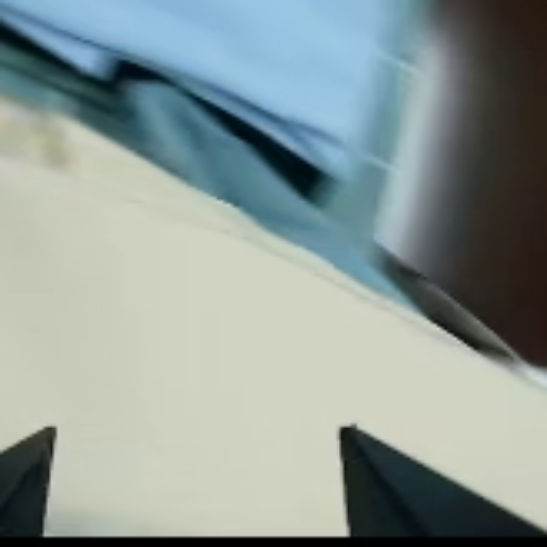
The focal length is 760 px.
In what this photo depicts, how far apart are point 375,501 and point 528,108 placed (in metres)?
0.364

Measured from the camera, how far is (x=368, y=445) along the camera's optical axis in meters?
0.183

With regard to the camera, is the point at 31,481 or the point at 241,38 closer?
the point at 31,481

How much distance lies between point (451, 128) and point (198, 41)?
164 mm

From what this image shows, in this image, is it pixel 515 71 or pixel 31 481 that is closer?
pixel 31 481

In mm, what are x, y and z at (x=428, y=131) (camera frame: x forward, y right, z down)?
(462, 90, -83)

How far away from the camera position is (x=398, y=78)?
455 millimetres

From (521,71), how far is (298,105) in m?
0.149

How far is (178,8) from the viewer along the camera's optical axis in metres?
0.384

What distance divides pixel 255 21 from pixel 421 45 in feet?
0.359

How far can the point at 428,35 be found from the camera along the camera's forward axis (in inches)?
18.02

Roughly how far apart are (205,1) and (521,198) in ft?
0.740

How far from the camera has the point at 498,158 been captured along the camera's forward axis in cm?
47.7

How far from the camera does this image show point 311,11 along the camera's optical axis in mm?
414

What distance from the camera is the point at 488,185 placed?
0.477 metres

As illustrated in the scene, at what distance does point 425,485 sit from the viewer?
0.522 ft

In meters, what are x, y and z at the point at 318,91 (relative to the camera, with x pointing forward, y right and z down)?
(0.418, 0.024, -0.097)

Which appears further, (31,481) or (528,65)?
(528,65)

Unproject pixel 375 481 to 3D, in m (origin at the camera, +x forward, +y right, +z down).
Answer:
(0.171, 0.022, 0.046)

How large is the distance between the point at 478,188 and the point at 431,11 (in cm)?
10.6

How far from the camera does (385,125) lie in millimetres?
454
